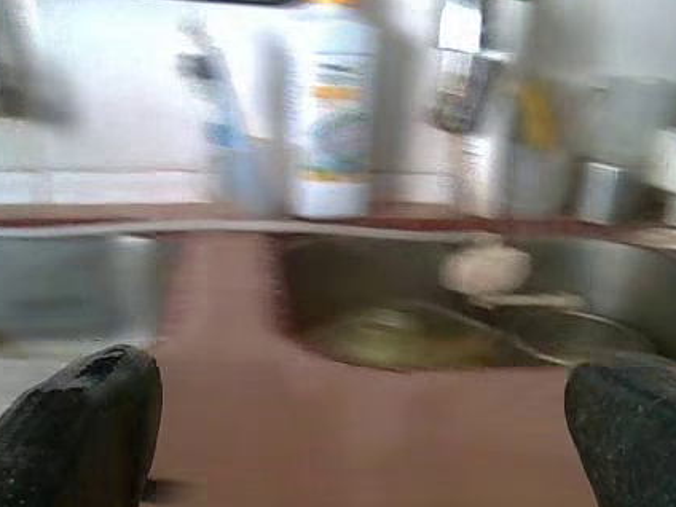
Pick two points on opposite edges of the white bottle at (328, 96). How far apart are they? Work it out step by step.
Real size ≈ 8.4 cm
Opposite edges: (289, 95), (372, 98)
Size in the image = sqrt((372 - 289)^2 + (98 - 95)^2) = 83 px
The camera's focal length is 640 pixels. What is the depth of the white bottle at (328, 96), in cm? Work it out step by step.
Distance from the camera = focal length * real size / size in the image = 640 * 8.4 / 83 = 64.8 cm
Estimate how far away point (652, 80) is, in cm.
70.1
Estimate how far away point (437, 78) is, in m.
0.704
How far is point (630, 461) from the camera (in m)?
0.084
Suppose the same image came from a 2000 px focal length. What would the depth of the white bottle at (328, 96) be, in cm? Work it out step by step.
Distance from the camera = focal length * real size / size in the image = 2000 * 8.4 / 83 = 202.4 cm
